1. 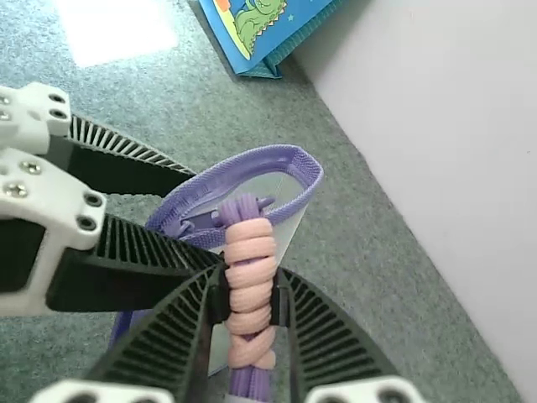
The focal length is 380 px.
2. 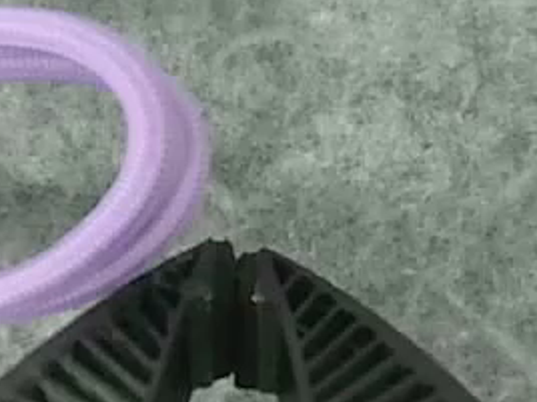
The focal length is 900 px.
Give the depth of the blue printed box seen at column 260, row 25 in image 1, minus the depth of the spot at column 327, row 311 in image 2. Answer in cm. 42.2
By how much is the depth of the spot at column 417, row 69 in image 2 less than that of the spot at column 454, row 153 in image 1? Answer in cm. 33.7
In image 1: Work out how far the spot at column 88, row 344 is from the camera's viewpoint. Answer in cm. 30.1
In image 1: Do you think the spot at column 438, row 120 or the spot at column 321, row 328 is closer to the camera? spot at column 321, row 328
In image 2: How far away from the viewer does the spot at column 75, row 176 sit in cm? 13.6
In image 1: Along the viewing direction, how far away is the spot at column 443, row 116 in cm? 47.4
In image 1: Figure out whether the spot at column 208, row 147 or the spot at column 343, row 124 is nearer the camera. spot at column 208, row 147
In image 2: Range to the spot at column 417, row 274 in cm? 13.4
